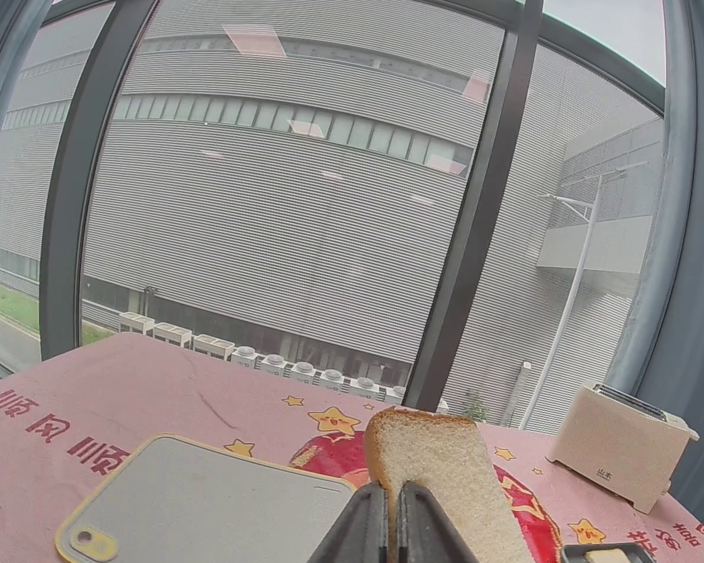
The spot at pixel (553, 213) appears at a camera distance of 84.3 centimetres.
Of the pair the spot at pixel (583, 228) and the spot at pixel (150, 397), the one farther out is the spot at pixel (583, 228).
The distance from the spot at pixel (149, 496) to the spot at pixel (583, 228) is 117.6 centimetres.
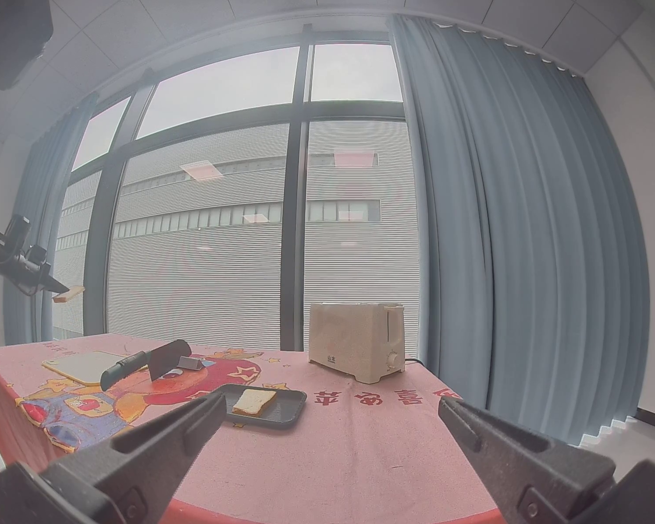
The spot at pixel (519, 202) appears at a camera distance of 85.6 centimetres.
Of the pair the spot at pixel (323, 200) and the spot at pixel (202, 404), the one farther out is the spot at pixel (323, 200).
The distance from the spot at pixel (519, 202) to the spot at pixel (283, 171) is 117.1 centimetres.
